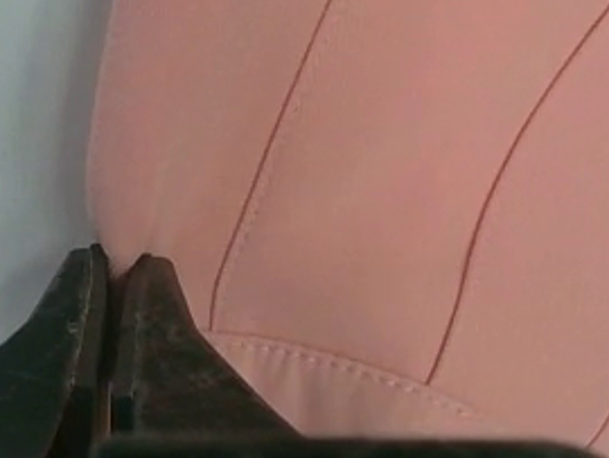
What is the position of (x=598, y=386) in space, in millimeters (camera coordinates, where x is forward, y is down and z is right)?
(207, 34, 63)

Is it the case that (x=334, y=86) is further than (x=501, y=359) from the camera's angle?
No

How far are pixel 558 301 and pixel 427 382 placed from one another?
32mm

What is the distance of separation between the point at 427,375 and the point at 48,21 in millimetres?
107

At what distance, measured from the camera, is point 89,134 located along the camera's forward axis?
153 millimetres

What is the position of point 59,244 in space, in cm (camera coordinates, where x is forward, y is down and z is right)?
(15.7, 0.3, -4.4)

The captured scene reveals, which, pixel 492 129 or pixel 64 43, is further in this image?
pixel 492 129

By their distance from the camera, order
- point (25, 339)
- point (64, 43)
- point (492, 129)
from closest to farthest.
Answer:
1. point (25, 339)
2. point (64, 43)
3. point (492, 129)

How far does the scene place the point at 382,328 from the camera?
188 mm

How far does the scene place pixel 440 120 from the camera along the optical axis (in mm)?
174

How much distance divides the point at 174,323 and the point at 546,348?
11.5 centimetres

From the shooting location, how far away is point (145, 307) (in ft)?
0.368

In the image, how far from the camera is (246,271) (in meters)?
0.175

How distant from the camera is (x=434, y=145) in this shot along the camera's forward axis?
0.176 metres

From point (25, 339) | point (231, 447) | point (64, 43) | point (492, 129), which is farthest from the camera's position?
point (492, 129)

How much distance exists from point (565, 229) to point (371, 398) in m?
0.053

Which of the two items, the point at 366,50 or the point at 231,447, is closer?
the point at 231,447

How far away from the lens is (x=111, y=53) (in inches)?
5.90

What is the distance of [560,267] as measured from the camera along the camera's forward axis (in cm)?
19.6

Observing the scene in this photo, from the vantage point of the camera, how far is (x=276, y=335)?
18.3 centimetres

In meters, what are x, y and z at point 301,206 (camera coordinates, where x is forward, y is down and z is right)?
(0.172, -0.004, -0.001)

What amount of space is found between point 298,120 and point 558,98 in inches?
2.10

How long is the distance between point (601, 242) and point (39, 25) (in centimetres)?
12.4
